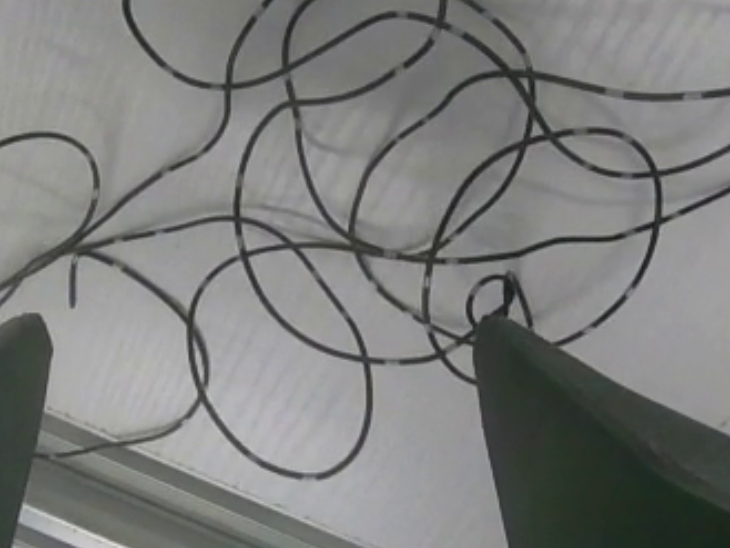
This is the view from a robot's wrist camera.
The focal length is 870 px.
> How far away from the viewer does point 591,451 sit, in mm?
About 102 mm.
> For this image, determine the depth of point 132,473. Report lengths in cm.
The depth is 27 cm.
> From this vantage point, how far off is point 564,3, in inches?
Depth: 8 in.
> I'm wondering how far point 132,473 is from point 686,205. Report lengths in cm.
I'd say 18 cm.
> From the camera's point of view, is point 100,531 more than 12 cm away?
Yes.
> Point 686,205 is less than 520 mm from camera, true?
Yes.
